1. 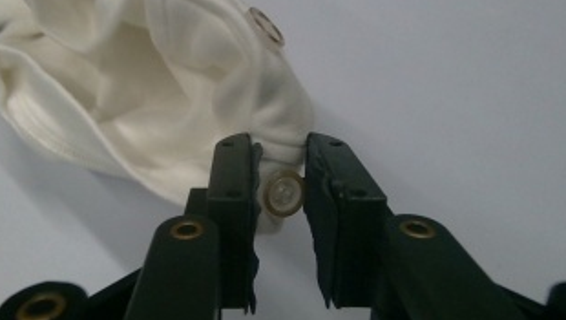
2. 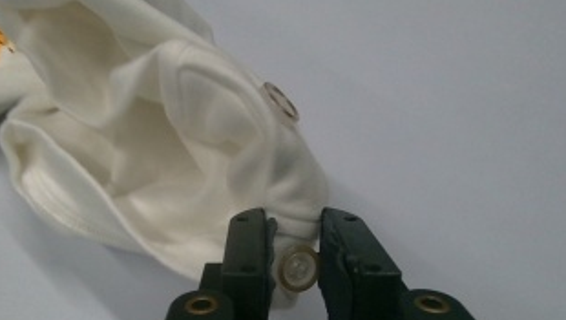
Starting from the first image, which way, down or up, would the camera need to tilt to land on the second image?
up
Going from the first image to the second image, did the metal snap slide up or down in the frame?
down
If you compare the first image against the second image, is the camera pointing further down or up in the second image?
up
